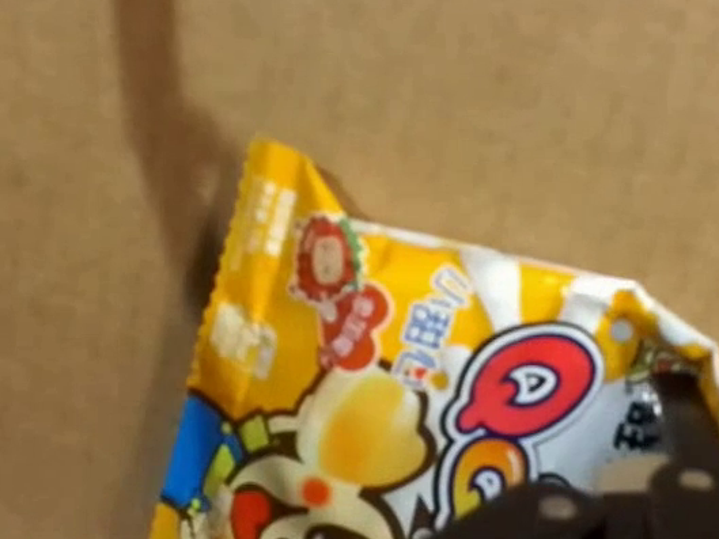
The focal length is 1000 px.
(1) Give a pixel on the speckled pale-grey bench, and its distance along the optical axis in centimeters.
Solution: I can't tell, because I don't see any speckled pale-grey bench.
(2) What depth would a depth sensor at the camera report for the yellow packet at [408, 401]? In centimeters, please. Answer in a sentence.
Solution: The camera is 16.7 centimetres from the yellow packet at [408, 401].
